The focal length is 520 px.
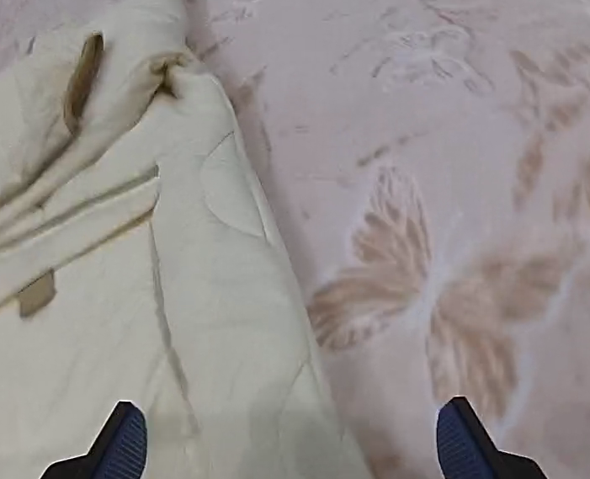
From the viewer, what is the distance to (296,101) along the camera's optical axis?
314 mm

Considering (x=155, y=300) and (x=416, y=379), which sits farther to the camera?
(x=155, y=300)

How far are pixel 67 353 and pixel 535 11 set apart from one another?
35.1 centimetres

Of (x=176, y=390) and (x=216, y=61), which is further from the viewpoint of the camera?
(x=216, y=61)

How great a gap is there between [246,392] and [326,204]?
109mm

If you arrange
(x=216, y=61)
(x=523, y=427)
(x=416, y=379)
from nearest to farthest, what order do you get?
(x=523, y=427), (x=416, y=379), (x=216, y=61)

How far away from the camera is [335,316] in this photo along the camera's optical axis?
0.704 ft

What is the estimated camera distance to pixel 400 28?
0.34 m

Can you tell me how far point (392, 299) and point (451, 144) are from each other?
92 millimetres

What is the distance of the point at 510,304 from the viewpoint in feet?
0.62

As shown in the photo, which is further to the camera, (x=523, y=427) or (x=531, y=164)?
(x=531, y=164)

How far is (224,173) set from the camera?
0.846 ft

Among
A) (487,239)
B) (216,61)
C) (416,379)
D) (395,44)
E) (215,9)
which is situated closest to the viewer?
(416,379)

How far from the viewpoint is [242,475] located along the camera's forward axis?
162mm

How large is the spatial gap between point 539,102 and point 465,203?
0.08 meters

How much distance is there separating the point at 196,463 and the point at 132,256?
107 mm

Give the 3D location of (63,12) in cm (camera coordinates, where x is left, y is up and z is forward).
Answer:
(32.0, 32.3, 63.0)

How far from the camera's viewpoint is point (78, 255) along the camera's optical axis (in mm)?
254

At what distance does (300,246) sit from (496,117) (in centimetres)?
12.4

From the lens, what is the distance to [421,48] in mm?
312

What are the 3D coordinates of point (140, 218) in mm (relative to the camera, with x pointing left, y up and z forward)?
(78, 11, 255)

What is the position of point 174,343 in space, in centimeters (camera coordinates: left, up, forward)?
(4.8, -4.1, 20.2)

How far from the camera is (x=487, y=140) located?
0.25 metres
